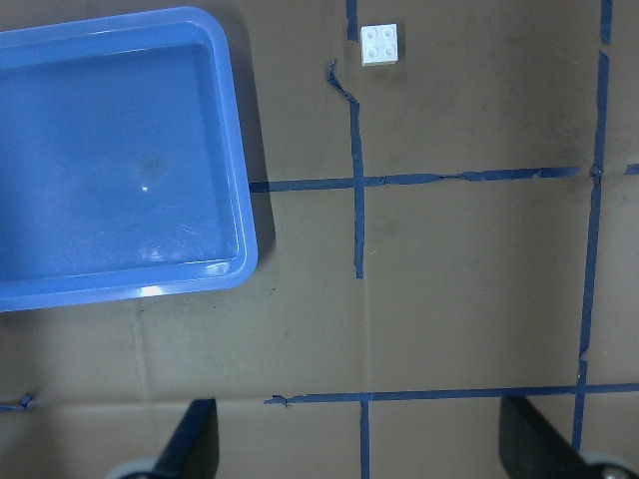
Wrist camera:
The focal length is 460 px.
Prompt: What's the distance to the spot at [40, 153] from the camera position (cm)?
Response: 47.3 cm

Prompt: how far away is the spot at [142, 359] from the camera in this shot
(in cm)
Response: 51.8 cm

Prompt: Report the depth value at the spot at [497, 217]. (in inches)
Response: 18.7 in

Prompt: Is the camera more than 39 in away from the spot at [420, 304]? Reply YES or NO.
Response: NO

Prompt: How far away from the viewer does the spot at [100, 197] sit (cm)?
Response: 48.1 cm

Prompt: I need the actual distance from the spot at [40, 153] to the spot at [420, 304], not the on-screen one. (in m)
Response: 0.425 m

